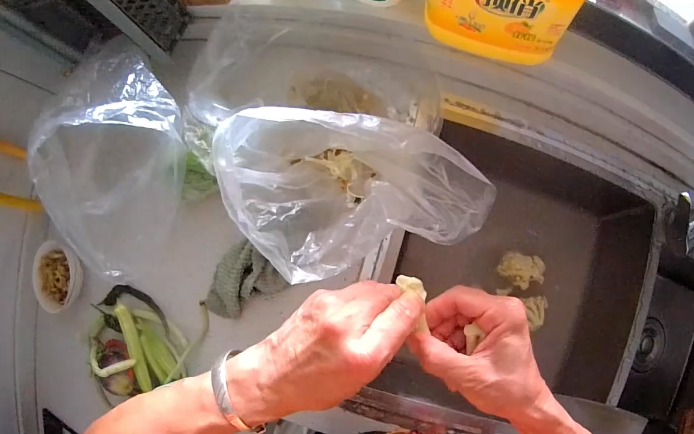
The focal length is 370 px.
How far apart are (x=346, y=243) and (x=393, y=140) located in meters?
0.092

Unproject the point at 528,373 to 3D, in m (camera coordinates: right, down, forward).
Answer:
(0.123, 0.100, 0.210)

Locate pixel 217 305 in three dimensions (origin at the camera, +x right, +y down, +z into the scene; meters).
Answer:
(-0.177, 0.117, 0.473)

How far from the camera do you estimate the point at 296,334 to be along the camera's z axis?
8.28 inches

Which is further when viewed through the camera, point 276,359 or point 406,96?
point 406,96

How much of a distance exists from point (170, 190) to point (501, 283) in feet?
1.702

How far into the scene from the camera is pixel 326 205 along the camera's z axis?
354mm

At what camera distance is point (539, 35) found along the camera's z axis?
29.8 cm

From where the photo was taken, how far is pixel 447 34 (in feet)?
1.152

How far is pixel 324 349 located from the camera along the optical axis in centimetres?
19.2

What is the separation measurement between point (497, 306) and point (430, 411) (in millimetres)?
270

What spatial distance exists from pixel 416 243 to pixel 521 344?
0.405m

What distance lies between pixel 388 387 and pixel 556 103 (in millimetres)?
437

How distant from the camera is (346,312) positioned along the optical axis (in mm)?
201

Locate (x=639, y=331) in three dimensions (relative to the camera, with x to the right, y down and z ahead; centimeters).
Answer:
(42.1, 14.2, 38.9)

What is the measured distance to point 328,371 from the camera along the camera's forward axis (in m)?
0.191

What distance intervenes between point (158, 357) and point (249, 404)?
350 millimetres

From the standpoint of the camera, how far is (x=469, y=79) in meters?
0.441

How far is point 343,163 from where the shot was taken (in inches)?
16.61
